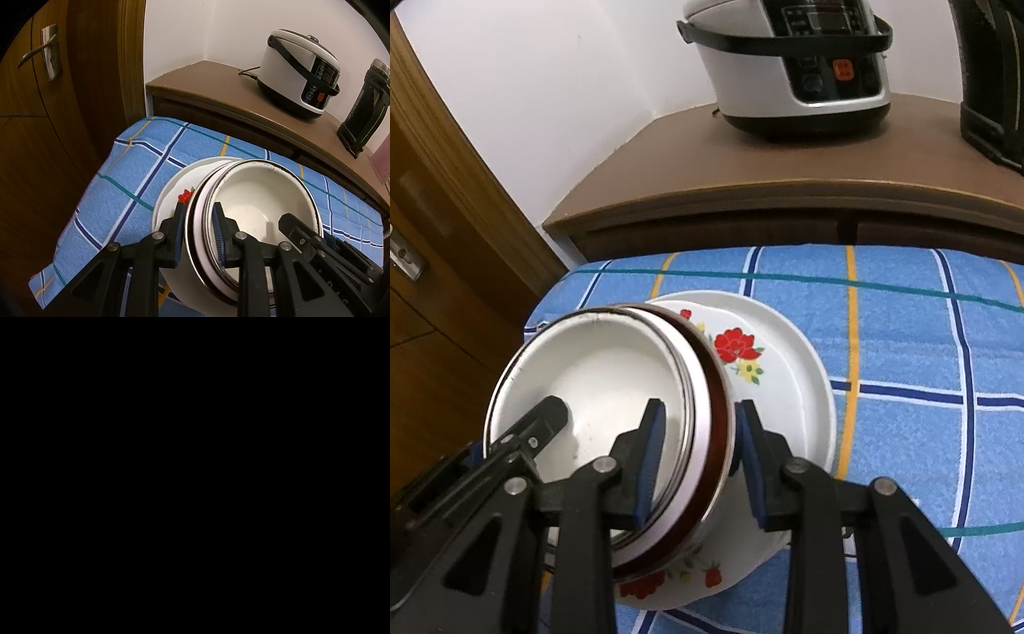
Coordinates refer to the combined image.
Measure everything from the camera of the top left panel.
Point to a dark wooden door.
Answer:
[37,122]

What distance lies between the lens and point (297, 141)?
25.1 cm

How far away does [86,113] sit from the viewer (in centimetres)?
31.7

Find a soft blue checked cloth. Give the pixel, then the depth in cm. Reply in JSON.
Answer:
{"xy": [136, 175], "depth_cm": 19.3}

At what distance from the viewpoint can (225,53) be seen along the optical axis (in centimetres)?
48.0

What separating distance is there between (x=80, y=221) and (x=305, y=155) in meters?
0.422

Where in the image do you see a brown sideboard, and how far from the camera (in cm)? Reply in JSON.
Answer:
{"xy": [219, 93], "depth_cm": 29.3}

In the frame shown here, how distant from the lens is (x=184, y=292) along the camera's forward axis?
0.091 metres

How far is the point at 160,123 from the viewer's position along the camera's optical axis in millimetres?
265

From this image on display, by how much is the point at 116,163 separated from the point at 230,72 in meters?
0.457

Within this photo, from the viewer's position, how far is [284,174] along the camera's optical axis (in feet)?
0.388

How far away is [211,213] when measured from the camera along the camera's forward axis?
9.6 centimetres

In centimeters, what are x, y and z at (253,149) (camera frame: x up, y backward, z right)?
(3.4, -25.6, 10.3)

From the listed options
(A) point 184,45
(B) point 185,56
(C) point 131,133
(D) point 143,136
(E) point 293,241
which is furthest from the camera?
(B) point 185,56

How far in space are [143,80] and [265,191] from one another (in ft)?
0.988

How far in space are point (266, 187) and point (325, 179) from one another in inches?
9.27

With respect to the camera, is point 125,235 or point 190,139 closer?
point 125,235

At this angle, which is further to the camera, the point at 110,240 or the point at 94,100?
the point at 94,100

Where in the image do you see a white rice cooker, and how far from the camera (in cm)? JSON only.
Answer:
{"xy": [300, 73], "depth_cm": 20.2}

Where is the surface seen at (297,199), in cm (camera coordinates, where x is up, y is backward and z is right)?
(-2.9, -11.6, 9.5)

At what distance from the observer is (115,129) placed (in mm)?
318
